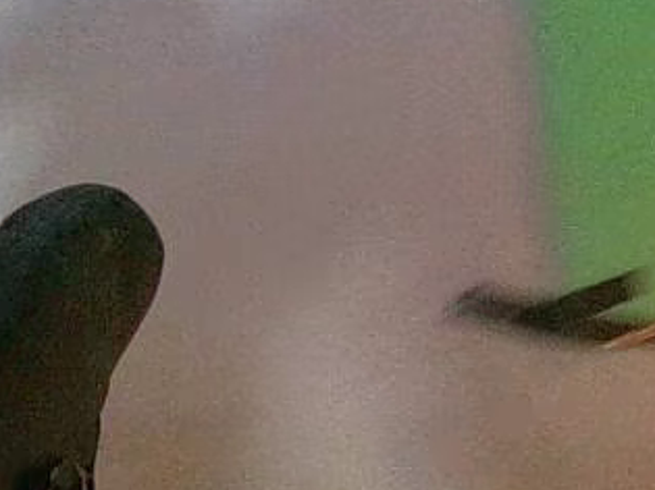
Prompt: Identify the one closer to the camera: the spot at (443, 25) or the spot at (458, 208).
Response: the spot at (443, 25)

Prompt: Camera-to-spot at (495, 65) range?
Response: about 24cm

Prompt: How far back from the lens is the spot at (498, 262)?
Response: about 29cm

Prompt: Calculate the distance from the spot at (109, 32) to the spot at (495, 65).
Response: about 11cm

